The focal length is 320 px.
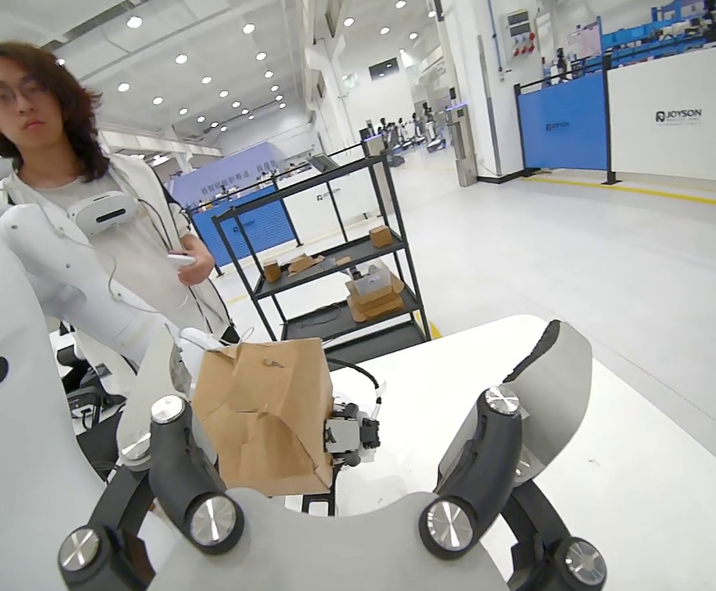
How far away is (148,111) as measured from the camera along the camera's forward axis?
5062 millimetres

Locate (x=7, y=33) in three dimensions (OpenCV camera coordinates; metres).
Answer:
(-3.431, -2.613, 2.715)

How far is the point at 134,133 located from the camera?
4948 millimetres

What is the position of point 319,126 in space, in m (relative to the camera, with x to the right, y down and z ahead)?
(-0.731, -2.844, 5.490)

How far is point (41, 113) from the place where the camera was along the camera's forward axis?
613 millimetres

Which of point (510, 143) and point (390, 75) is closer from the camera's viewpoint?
point (510, 143)

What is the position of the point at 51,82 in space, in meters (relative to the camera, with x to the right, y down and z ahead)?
(-0.650, -0.454, 0.621)

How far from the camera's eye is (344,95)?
17.340 ft

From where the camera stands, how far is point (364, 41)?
5.204 m

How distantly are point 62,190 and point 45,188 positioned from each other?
1.30 inches

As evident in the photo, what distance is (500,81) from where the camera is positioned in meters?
3.823

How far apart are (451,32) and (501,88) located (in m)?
0.950

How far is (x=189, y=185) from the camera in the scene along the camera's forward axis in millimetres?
4543

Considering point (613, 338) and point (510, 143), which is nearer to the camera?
point (613, 338)

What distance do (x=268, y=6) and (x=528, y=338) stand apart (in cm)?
558.3

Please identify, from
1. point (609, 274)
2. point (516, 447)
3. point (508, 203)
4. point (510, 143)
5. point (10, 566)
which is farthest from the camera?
point (510, 143)

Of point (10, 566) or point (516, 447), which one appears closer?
point (516, 447)

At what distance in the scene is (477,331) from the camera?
0.753 meters

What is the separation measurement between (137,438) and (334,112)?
6.120 m

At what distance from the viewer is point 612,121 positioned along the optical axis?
2871 millimetres

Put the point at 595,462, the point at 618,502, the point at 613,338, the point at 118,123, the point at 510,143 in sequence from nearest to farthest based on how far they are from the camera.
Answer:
1. the point at 618,502
2. the point at 595,462
3. the point at 613,338
4. the point at 510,143
5. the point at 118,123

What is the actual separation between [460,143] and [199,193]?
376.2 cm

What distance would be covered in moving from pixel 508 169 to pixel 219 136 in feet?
15.165
